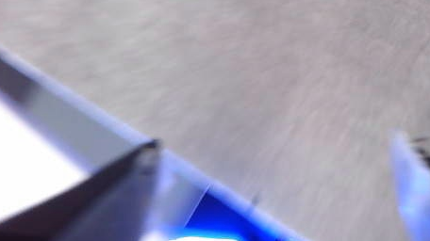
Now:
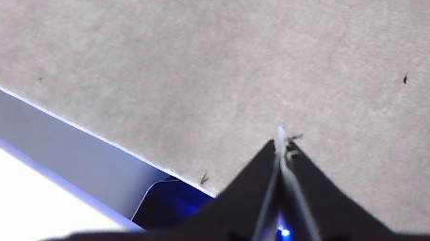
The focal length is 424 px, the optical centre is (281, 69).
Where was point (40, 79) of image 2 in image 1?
[90, 77]
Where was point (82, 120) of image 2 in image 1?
[127, 125]
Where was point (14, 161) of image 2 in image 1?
[60, 164]
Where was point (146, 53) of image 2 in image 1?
[197, 55]
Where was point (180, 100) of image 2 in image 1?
[231, 110]
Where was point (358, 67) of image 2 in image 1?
out of view
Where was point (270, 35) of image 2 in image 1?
[336, 39]
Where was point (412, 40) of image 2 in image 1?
out of view
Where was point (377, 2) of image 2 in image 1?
out of view
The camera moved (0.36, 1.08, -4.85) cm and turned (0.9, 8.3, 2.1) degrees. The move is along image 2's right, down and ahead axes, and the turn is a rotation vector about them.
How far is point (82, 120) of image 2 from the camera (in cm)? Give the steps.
Match in image 1: (127, 125)
Lens distortion: small
Corrected for the turn = (127, 125) rotated by (-0.9, -8.3, -2.1) degrees = (55, 143)
Disparity in x = 55 - 82 = -27 px
Pixels from centre = 55 - 281 = -226 px
Depth = (focal length × move right - pixels from centre × move ahead) / disparity = (424 × 0.36 - (-226) × (-4.85)) / (-27) = (152.64 - 1096.1) / (-27) = -943.46 / (-27) = 34.9 cm
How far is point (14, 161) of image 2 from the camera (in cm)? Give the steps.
Match in image 1: (60, 164)
Lens distortion: small
Corrected for the turn = (60, 164) rotated by (-0.9, -8.3, -2.1) degrees = (-22, 190)
Disparity in x = -22 - 14 = -36 px
Pixels from centre = -22 - 281 = -303 px
Depth = (focal length × move right - pixels from centre × move ahead) / disparity = (424 × 0.36 - (-303) × (-4.85)) / (-36) = (152.64 - 1469.55) / (-36) = -1316.91 / (-36) = 36.6 cm
